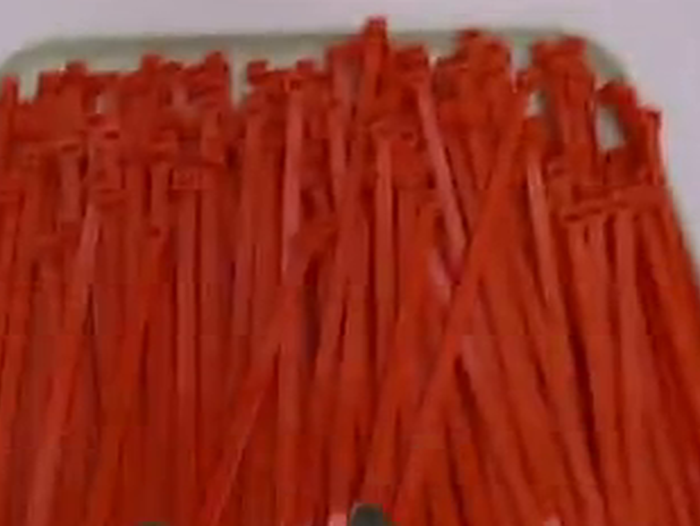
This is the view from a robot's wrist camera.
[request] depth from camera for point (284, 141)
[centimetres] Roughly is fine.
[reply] roughly 33 cm
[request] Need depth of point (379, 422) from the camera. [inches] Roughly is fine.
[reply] roughly 11 in
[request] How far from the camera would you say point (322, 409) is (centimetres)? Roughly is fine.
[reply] roughly 28 cm
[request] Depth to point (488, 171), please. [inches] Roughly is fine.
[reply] roughly 13 in
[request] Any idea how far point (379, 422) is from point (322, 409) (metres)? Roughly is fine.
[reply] roughly 0.02 m
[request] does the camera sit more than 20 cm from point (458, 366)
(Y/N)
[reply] Y
